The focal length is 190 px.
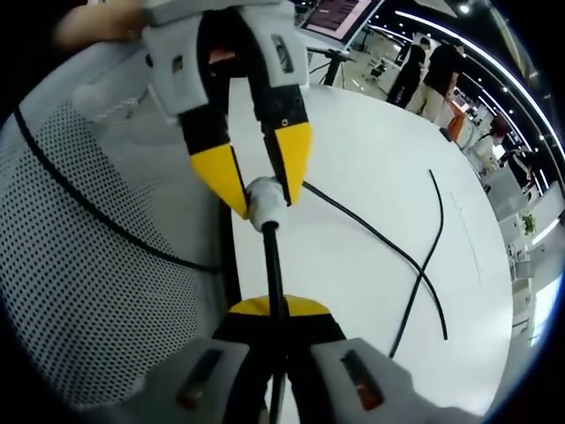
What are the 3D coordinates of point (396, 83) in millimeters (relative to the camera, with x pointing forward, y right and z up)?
(2392, 2171, 2492)

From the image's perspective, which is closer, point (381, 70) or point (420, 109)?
point (420, 109)

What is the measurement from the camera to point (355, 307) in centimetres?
19.3

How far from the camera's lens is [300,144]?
0.330 ft

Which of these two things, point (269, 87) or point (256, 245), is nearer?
point (269, 87)

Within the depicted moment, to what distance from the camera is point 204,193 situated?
0.229 metres

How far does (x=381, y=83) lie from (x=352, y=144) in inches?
167.25

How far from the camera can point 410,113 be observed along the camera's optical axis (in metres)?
0.609

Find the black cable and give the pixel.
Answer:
[270, 255]

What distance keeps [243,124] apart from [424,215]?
392 mm

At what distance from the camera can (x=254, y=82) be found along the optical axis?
0.266 ft

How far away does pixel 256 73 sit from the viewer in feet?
0.247

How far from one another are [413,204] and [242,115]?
1.249 feet

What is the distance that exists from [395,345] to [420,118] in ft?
3.050

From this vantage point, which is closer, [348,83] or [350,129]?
[350,129]

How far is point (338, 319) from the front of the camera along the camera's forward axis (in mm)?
184

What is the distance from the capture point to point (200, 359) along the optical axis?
41 mm

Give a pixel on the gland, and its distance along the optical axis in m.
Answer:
(265,200), 0.100 m

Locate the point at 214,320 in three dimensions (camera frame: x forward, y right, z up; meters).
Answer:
(0.168, -0.074, -0.114)
